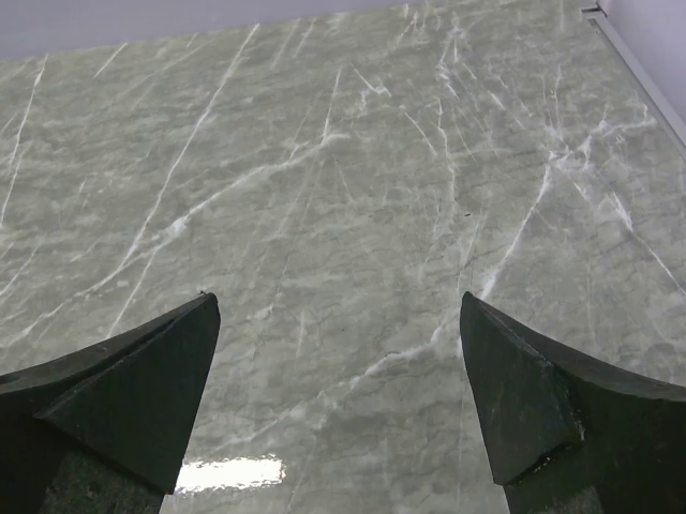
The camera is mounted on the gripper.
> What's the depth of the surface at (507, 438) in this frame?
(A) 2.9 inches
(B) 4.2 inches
B
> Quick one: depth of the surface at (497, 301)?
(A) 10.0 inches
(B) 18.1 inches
A
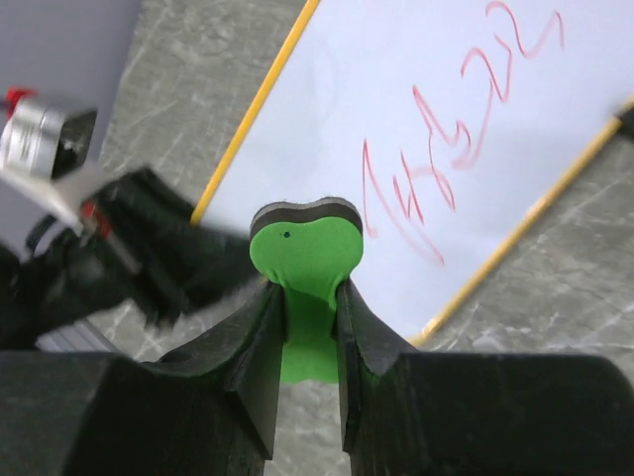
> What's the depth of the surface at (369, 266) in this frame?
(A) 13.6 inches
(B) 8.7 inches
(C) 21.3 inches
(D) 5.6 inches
A
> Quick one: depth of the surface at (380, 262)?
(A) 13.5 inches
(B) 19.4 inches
A
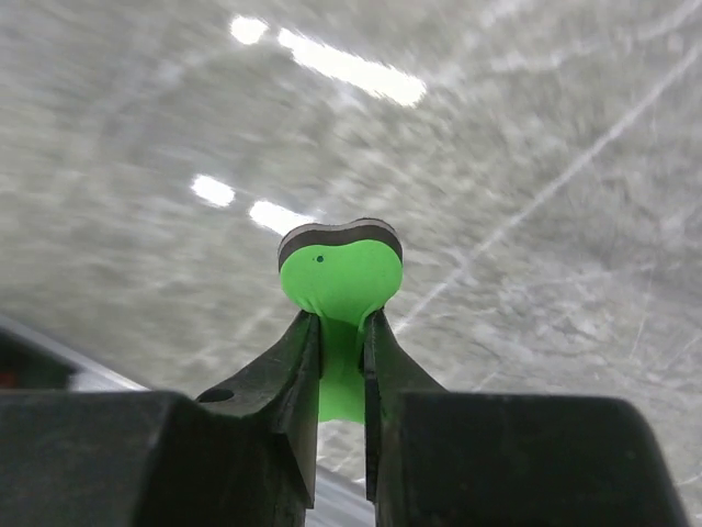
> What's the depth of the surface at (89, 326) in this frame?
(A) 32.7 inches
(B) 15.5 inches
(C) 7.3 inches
B
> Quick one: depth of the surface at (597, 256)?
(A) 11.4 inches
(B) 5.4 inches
A
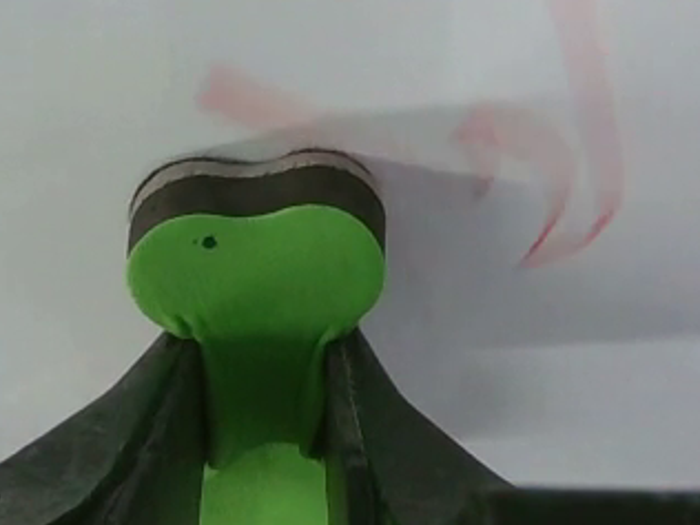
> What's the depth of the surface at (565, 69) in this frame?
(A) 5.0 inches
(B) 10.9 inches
A
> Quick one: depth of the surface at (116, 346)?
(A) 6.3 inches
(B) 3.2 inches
A
